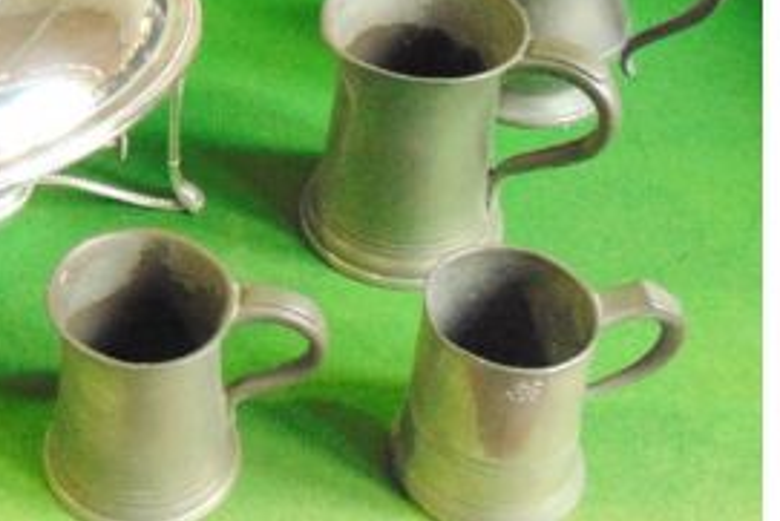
What's the distance from my viewpoint to the tankard base @ (390, 254)? No need to be exact. 1.19 meters
So how far away from us is the spot at pixel (246, 119) in this picture? No need to be exact. 1.32 meters
How far is the tankard base @ (390, 254) located from the spot at pixel (680, 246)? No need to be exact. 0.18 meters
How much is the distance from the spot at pixel (542, 404) to the spot at pixel (246, 119)? No need to be exact. 0.35 meters
